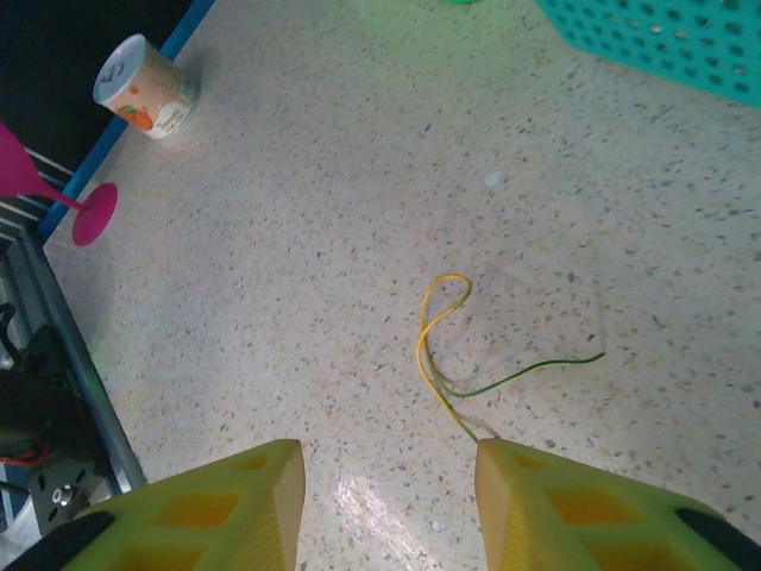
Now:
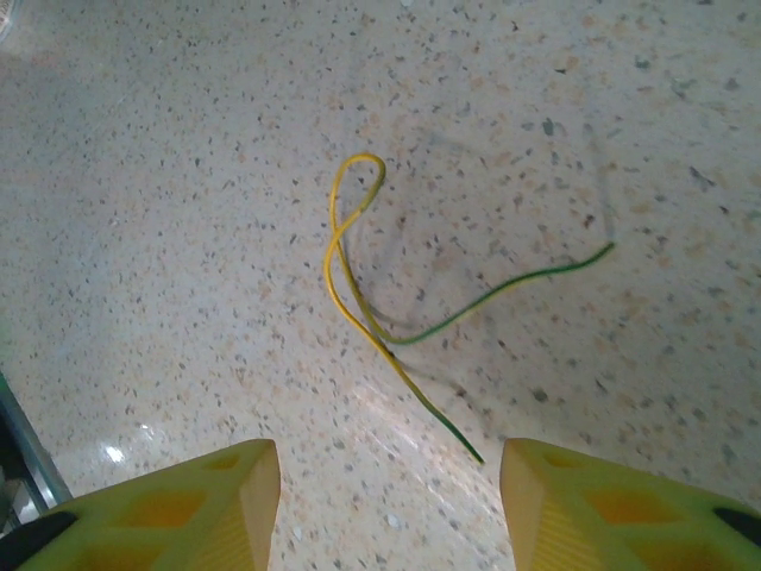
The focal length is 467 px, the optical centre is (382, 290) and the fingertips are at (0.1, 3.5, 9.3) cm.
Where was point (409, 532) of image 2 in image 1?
[447, 534]
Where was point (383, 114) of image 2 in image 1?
[464, 249]
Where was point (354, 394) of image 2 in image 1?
[419, 431]
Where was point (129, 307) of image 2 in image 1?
[239, 349]
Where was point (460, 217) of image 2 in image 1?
[509, 322]
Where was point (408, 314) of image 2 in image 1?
[465, 381]
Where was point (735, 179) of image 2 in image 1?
[677, 326]
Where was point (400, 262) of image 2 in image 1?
[464, 345]
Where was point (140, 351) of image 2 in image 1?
[244, 383]
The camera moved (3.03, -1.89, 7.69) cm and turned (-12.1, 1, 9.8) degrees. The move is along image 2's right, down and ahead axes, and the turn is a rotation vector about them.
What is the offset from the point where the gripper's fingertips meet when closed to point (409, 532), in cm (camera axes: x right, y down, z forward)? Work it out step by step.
In image 1: (447, 534)
Lens distortion: small
Corrected for the turn = (447, 534) rotated by (12.1, -1, -9.8) degrees = (463, 407)
Parallax in y = 407 - 532 = -125 px
Pixels from centre = 407 - 290 = 117 px
Depth = (focal length * move down - pixels from centre * move ahead) / parallax = (467 * (-1.89) - 117 * 7.69) / (-125) = (-882.63 - 899.73) / (-125) = -1782.36 / (-125) = 14.3 cm
Right of the camera = (x - centre x) * depth / focal length = (409 - 382) * 14.3 / 467 = 0.8 cm
Down from the camera = (y - centre y) * depth / focal length = (532 - 290) * 14.3 / 467 = 7.4 cm
From the fingertips = (right, down, depth) - fingertips = (0.8, 7.4, 14.3) - (0.1, 3.5, 9.3) = (0.7, 3.9, 5.0) cm
Would closing now pinch that exact spot? no
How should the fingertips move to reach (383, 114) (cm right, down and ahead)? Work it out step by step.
In image 1: (464, 249)
Lens distortion: small
Corrected for the turn = (464, 249) rotated by (12.1, -1, -9.8) degrees = (442, 133)
Parallax in x = 442 - 383 = 59 px
Pixels from centre = 442 - 382 = 60 px
Depth = (focal length * move right - pixels from centre * move ahead) / parallax = (467 * 3.03 - 60 * 7.69) / 59 = (1415.01 - 461.4) / 59 = 953.61 / 59 = 16.2 cm
Right of the camera = (x - centre x) * depth / focal length = (383 - 382) * 16.2 / 467 = 0.0 cm
Down from the camera = (y - centre y) * depth / focal length = (114 - 290) * 16.2 / 467 = -6.1 cm
From the fingertips = (right, down, depth) - fingertips = (0.0, -6.1, 16.2) - (0.1, 3.5, 9.3) = (-0.1, -9.6, 6.9) cm
Would closing now pinch that exact spot? no
